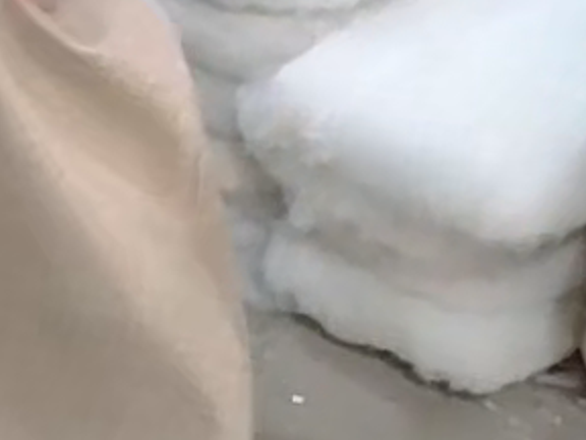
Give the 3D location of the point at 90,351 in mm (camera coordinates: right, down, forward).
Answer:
(-125, 81, 815)

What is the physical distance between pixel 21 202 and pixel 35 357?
0.100 metres

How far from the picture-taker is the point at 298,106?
0.823m

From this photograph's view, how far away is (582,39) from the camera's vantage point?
2.871ft

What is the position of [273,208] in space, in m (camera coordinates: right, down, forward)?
(-0.014, -0.009, 0.970)

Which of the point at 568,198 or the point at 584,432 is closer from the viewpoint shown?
the point at 568,198

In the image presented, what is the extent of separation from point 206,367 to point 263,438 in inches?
4.97

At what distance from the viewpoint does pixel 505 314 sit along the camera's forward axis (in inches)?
34.43

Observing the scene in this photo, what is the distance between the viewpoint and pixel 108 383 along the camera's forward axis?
0.819 meters

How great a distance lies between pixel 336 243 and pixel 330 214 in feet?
0.131

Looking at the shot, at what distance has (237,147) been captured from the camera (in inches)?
37.49

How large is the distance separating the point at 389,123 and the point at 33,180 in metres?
0.216

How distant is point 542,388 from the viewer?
92.2cm

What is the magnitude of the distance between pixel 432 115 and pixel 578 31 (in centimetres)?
17.2

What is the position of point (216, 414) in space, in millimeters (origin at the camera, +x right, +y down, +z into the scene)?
(-47, 120, 821)

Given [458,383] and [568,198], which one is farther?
[458,383]

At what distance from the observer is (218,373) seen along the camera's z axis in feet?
2.699

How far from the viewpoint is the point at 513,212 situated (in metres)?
0.755

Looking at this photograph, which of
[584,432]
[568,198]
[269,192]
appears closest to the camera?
[568,198]

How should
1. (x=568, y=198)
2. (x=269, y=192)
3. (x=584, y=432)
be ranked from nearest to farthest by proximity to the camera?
(x=568, y=198), (x=584, y=432), (x=269, y=192)

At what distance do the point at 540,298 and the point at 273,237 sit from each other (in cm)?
20.7

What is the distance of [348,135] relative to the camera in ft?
2.631
